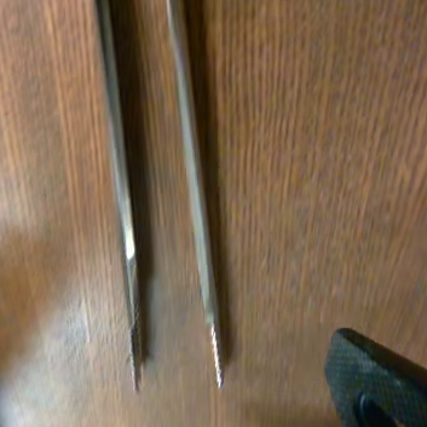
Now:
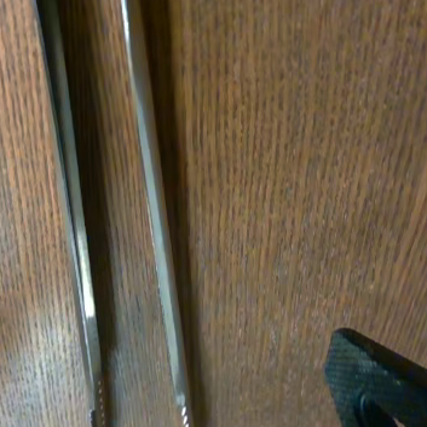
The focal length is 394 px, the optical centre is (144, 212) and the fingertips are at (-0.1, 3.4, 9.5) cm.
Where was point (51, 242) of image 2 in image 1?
[95, 178]
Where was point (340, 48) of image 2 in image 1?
out of view
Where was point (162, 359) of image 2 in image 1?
[194, 285]
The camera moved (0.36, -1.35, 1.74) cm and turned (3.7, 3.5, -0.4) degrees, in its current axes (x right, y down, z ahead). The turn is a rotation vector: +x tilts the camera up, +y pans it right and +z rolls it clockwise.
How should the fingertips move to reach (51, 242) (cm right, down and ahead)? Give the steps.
Same point in image 1: (95, 178)
Lens distortion: small
Without the rotation = (95, 178) rotated by (-3.7, -3.5, 0.4) degrees = (71, 203)
Shift in y = 203 − 242 = -39 px
Pixels from centre = 203 − 212 = -9 px
Depth = (focal length × move down − pixels from centre × move ahead) ÷ shift = (394 × (-1.35) − (-9) × 1.74) ÷ (-39) = (-531.9 − (-15.66)) ÷ (-39) = -516.24 ÷ (-39) = 13.2 cm
Right of the camera = (x − centre x) × depth ÷ focal length = (51 − 144) × 13.2 ÷ 394 = -3.1 cm
Down from the camera = (y − centre y) × depth ÷ focal length = (242 − 212) × 13.2 ÷ 394 = 1.0 cm
Offset = (right, down, depth) − fingertips = (-3.1, 1.0, 13.2) − (-0.1, 3.4, 9.5) = (-3.0, -2.4, 3.7) cm
Would closing now pinch that exact spot? no
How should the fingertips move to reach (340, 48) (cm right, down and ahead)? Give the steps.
Same point in image 1: out of view, so can't triangulate
Depth ≈ 10.5 cm
Right of the camera = (x − centre x) × depth ÷ focal length = (340 − 144) × 10.5 ÷ 394 = 5.2 cm
Down from the camera = (y − centre y) × depth ÷ focal length = (48 − 212) × 10.5 ÷ 394 = -4.4 cm
Offset = (right, down, depth) − fingertips = (5.2, -4.4, 10.5) − (-0.1, 3.4, 9.5) = (5.3, -7.8, 1.0) cm
Would closing now pinch that exact spot? no
